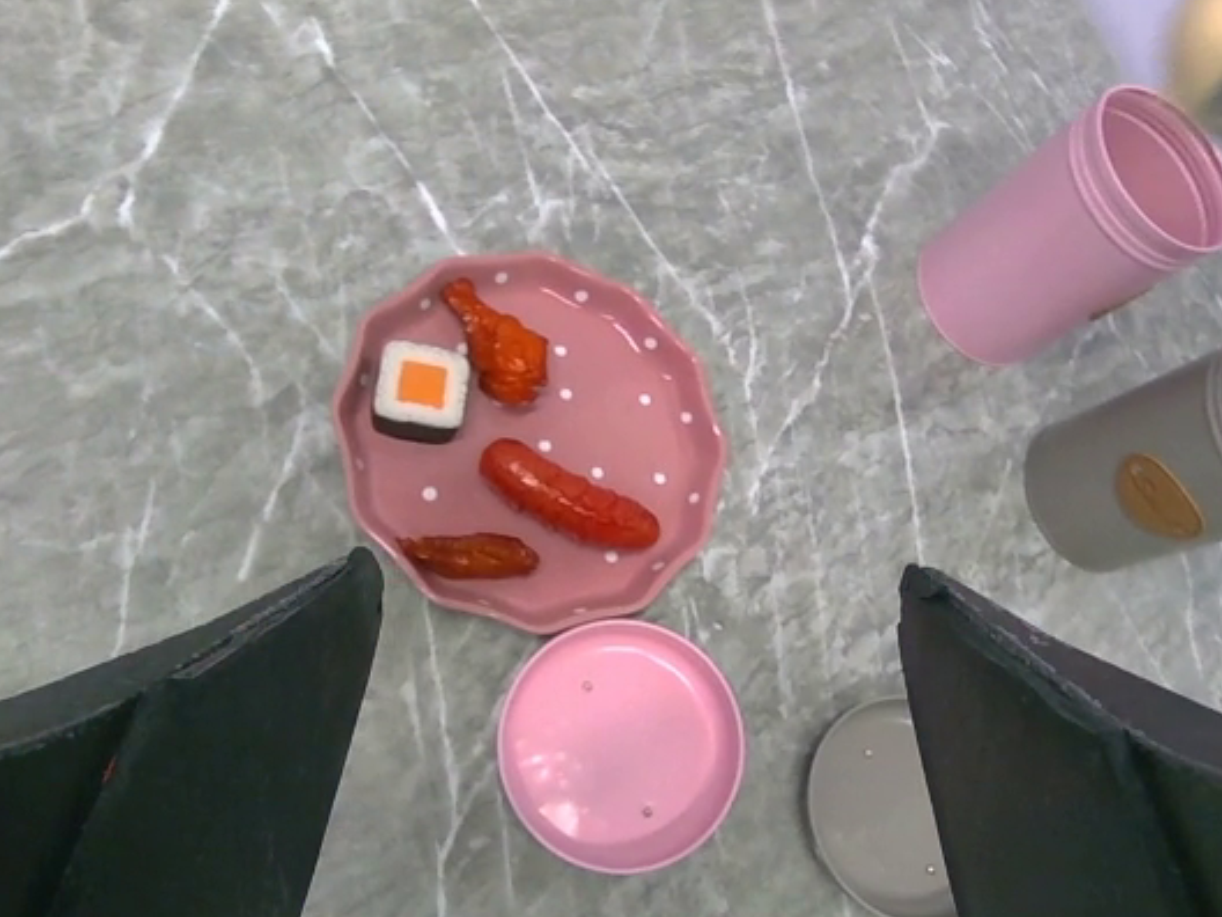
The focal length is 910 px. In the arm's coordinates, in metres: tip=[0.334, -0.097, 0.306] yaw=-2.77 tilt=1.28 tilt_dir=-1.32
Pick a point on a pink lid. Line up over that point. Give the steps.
Pink lid: at (623, 749)
Spot straight below the gripper: (409, 734)
Offset right in the image ~ 0.098 m
Offset up in the image ~ -0.003 m
Image right, in the arm's axes = (cos(yaw), sin(yaw)) = (cos(-2.77), sin(-2.77)) = (-0.932, -0.363)
Image up, in the arm's axes = (-sin(yaw), cos(yaw)) = (0.363, -0.932)
Move = offset right * image right + offset up * image up = 0.098 * (-0.932, -0.363) + (-0.003) * (0.363, -0.932) = (-0.092, -0.033) m
Goal = tip + move = (0.334, -0.097) + (-0.092, -0.033) = (0.242, -0.130) m
Length of the move = sqrt((-0.092)**2 + (-0.033)**2) = 0.098 m
Lined up already (within 0.02 m)? 0.098 >= 0.02, so no
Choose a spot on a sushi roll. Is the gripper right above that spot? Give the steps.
Sushi roll: at (424, 387)
Spot straight below the gripper: (409, 734)
Offset right in the image ~ -0.015 m
Offset up in the image ~ 0.151 m
Image right, in the arm's axes = (cos(yaw), sin(yaw)) = (cos(-2.77), sin(-2.77)) = (-0.932, -0.363)
Image up, in the arm's axes = (-sin(yaw), cos(yaw)) = (0.363, -0.932)
Move = offset right * image right + offset up * image up = -0.015 * (-0.932, -0.363) + 0.151 * (0.363, -0.932) = (0.069, -0.135) m
Goal = tip + move = (0.334, -0.097) + (0.069, -0.135) = (0.403, -0.232) m
Length of the move = sqrt(0.069**2 + (-0.135)**2) = 0.152 m
Lined up (within 0.02 m)? 0.152 >= 0.02, so no
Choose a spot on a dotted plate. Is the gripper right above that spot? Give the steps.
Dotted plate: at (676, 408)
Spot straight below the gripper: (409, 734)
Offset right in the image ~ 0.119 m
Offset up in the image ~ 0.176 m
Image right, in the arm's axes = (cos(yaw), sin(yaw)) = (cos(-2.77), sin(-2.77)) = (-0.932, -0.363)
Image up, in the arm's axes = (-sin(yaw), cos(yaw)) = (0.363, -0.932)
Move = offset right * image right + offset up * image up = 0.119 * (-0.932, -0.363) + 0.176 * (0.363, -0.932) = (-0.047, -0.207) m
Goal = tip + move = (0.334, -0.097) + (-0.047, -0.207) = (0.287, -0.304) m
Length of the move = sqrt((-0.047)**2 + (-0.207)**2) = 0.212 m
Lined up (within 0.02 m)? 0.212 >= 0.02, so no
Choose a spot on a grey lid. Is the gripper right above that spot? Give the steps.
Grey lid: at (873, 781)
Spot straight below the gripper: (409, 734)
Offset right in the image ~ 0.241 m
Offset up in the image ~ -0.012 m
Image right, in the arm's axes = (cos(yaw), sin(yaw)) = (cos(-2.77), sin(-2.77)) = (-0.932, -0.363)
Image up, in the arm's axes = (-sin(yaw), cos(yaw)) = (0.363, -0.932)
Move = offset right * image right + offset up * image up = 0.241 * (-0.932, -0.363) + (-0.012) * (0.363, -0.932) = (-0.229, -0.076) m
Goal = tip + move = (0.334, -0.097) + (-0.229, -0.076) = (0.105, -0.173) m
Length of the move = sqrt((-0.229)**2 + (-0.076)**2) = 0.241 m
Lined up (within 0.02 m)? 0.241 >= 0.02, so no
